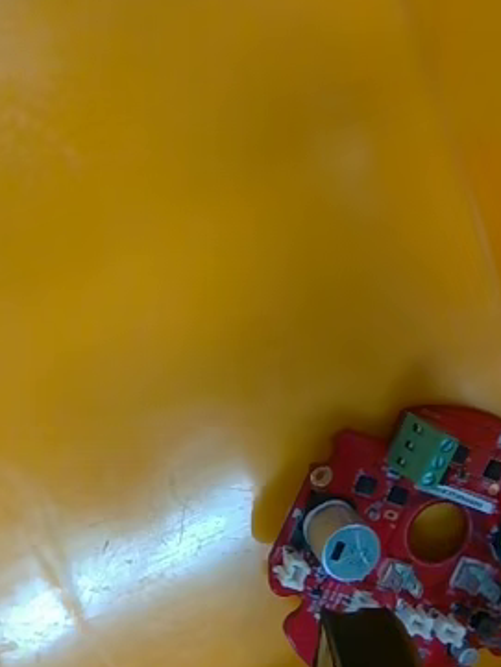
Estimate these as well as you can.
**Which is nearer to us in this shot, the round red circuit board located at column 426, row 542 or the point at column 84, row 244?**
point at column 84, row 244

